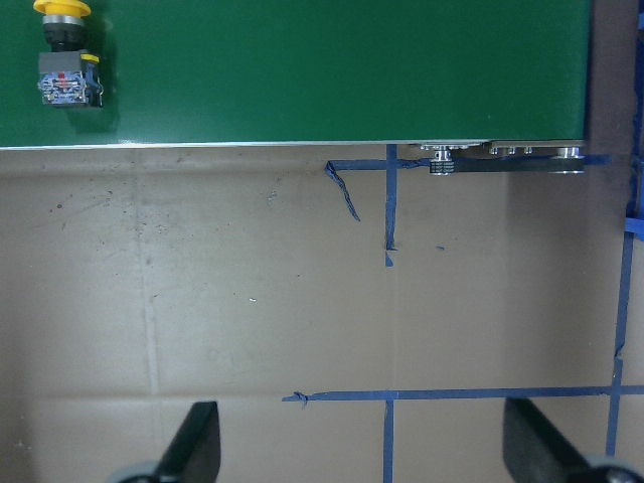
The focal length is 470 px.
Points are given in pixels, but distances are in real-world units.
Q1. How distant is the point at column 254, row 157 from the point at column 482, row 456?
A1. Around 39 cm, point to point.

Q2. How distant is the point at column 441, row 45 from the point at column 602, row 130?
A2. Around 20 cm, point to point.

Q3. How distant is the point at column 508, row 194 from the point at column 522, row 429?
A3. Around 37 cm, point to point.

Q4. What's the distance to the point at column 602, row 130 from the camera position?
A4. Roughly 45 cm.

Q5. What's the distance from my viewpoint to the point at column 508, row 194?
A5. I'd say 46 cm.

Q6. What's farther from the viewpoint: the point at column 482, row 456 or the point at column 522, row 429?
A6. The point at column 482, row 456, I'd say.

